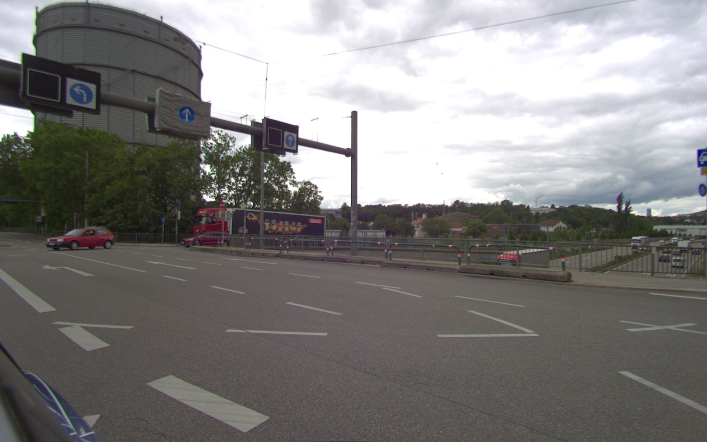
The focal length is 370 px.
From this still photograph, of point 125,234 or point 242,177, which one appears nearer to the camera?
point 125,234

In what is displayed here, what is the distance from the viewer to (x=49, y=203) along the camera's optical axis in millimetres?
50599

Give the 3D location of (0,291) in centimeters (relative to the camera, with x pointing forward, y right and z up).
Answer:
(944, -892, -179)

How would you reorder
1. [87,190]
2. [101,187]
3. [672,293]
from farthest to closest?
[87,190]
[101,187]
[672,293]

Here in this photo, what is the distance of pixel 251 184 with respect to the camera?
4689 cm

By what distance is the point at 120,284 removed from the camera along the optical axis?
414 inches

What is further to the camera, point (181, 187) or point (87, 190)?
point (87, 190)

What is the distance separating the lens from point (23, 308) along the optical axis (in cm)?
731

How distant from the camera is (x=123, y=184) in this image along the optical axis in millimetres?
42546

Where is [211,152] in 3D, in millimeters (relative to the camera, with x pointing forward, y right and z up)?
(50443, -18791, 8979)

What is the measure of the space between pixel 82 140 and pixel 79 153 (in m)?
1.85

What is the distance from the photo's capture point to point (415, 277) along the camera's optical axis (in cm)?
1271

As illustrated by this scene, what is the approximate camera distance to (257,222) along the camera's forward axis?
40418 millimetres

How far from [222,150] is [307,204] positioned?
13.4 meters

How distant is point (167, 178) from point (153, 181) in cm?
155

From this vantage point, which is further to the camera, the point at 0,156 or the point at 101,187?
the point at 0,156

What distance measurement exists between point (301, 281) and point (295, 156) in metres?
7.00

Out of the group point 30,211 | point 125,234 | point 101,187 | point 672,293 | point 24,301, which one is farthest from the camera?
point 30,211

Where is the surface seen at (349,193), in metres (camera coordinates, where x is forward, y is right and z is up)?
(20.22, 0.10, 1.40)

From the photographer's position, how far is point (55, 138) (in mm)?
46300

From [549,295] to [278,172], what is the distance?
159 ft

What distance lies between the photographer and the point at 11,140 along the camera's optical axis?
199 ft

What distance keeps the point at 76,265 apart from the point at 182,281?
8.66 metres
